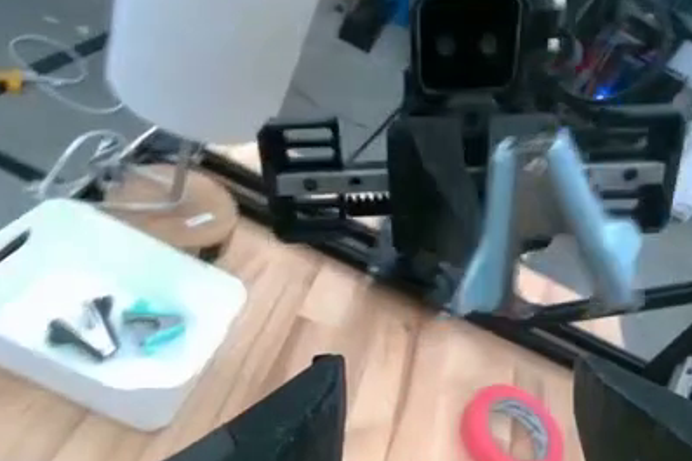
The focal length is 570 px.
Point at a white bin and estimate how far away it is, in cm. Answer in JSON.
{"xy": [86, 258], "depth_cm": 52.7}
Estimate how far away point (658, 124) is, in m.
0.245
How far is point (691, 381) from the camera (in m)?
0.735
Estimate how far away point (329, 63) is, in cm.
321.3
